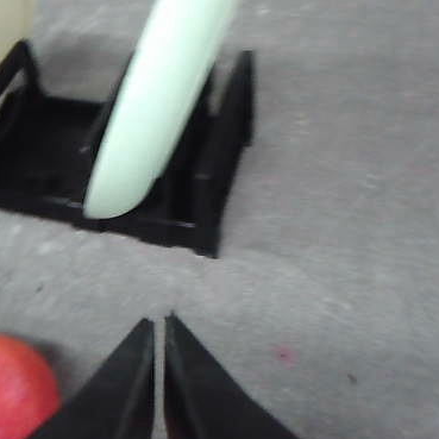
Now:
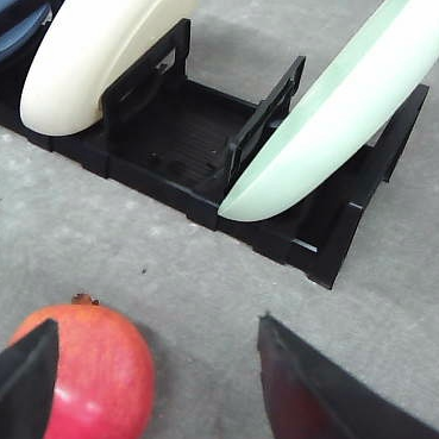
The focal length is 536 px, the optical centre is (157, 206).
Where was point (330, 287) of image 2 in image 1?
[215, 256]
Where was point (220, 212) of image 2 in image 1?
[87, 214]
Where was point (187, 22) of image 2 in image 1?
[22, 43]
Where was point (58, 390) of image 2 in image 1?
out of view
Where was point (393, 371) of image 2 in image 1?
[282, 317]
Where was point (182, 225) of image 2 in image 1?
[70, 235]
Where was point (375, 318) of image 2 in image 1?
[259, 273]
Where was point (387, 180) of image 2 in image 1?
[249, 144]
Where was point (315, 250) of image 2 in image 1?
[193, 226]
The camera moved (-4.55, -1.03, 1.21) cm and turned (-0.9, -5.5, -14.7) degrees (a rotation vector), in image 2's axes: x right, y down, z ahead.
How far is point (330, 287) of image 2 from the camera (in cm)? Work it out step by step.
Same point in image 1: (215, 256)
Lens distortion: small
With the camera's turn undone = (215, 256) rotated by (0.9, 5.5, 14.7) degrees = (253, 268)
Shift in x = 253 - 330 = -77 px
Pixels from centre = 253 - 157 = 96 px
Depth = (focal length * move right - pixels from centre * move ahead) / shift = (536 * (-4.55) - 96 * 1.21) / (-77) = (-2438.8 - 116.16) / (-77) = -2554.96 / (-77) = 33.2 cm
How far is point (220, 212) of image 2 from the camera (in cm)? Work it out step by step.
Same point in image 1: (87, 214)
Lens distortion: small
With the camera's turn undone = (87, 214) rotated by (0.9, 5.5, 14.7) degrees = (140, 194)
Shift in x = 140 - 220 = -80 px
Pixels from centre = 140 - 157 = -17 px
Depth = (focal length * move right - pixels from centre * move ahead) / shift = (536 * (-4.55) - (-17) * 1.21) / (-80) = (-2438.8 - (-20.57)) / (-80) = -2418.23 / (-80) = 30.2 cm
